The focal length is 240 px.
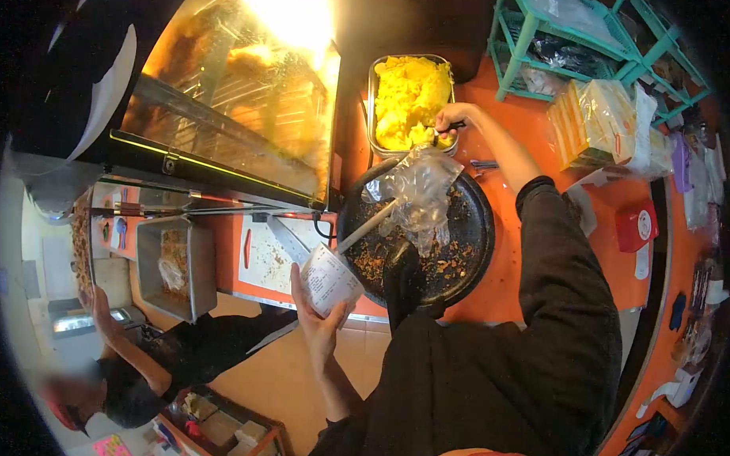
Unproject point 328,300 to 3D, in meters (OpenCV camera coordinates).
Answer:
(-0.053, 0.105, 0.342)

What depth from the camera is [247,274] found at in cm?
67.5

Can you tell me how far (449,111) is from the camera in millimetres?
448

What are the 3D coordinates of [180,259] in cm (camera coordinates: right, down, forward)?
(-72.3, 11.9, 74.8)

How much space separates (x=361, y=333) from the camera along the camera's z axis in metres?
1.397

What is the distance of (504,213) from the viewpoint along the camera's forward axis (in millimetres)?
518

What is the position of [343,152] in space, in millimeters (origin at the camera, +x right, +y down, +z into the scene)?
(-56, -201, 624)

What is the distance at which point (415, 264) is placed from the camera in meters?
0.529

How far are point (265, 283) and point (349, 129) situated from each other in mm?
491

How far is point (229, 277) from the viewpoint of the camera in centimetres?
69.5

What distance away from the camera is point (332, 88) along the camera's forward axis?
19.40 inches

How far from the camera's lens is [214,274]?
2.290ft

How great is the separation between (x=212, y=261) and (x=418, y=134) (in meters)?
0.739

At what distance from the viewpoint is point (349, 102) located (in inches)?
24.18
